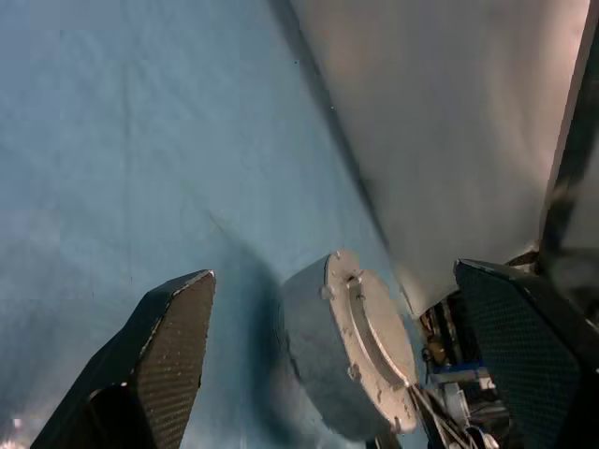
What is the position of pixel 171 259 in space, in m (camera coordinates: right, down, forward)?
(-0.057, 0.014, 0.166)

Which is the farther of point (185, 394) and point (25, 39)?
point (25, 39)

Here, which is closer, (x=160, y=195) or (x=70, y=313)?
(x=70, y=313)

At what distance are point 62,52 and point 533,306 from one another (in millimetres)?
170

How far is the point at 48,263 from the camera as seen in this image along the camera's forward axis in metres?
0.109

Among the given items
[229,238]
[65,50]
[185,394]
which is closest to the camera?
[185,394]

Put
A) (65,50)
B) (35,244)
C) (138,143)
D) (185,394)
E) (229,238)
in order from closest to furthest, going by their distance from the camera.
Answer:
(185,394) < (35,244) < (65,50) < (138,143) < (229,238)

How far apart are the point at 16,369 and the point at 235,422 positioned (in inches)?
3.95

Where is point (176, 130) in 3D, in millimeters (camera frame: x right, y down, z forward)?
(-65, -52, 195)

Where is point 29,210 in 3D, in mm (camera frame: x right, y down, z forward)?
(-80, -5, 108)

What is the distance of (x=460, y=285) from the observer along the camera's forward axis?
105 mm

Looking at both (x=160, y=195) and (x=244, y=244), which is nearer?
(x=160, y=195)

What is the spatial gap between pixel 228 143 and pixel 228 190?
0.037 metres

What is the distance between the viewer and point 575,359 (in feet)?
0.201

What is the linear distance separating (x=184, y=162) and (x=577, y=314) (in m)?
0.175

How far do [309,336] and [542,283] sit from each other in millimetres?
114

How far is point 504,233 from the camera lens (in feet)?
2.732

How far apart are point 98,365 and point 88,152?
0.323 ft

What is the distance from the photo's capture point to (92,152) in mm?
137

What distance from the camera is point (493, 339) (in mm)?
86

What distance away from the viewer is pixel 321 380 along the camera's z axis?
6.64 inches

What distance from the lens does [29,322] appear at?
0.326 feet

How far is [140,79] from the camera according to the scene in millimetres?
178
